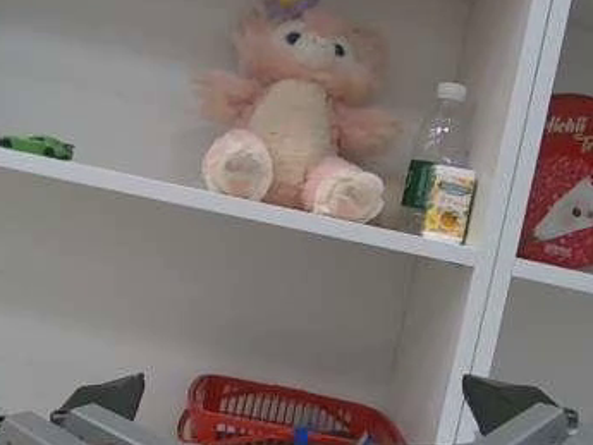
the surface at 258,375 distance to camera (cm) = 90
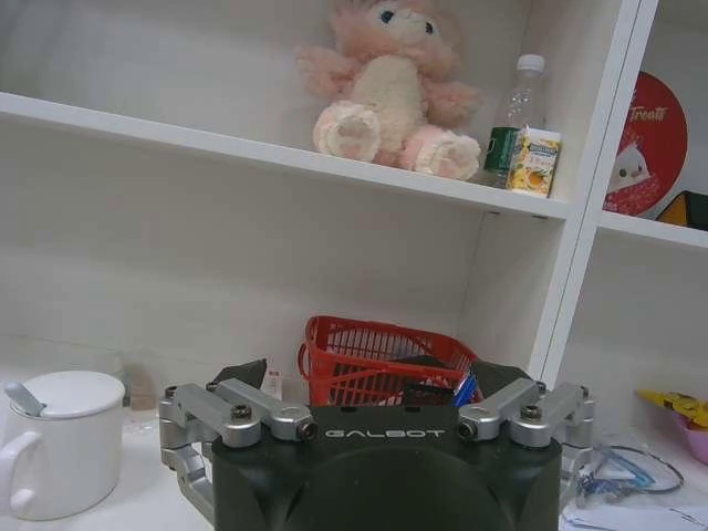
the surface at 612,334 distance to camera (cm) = 76
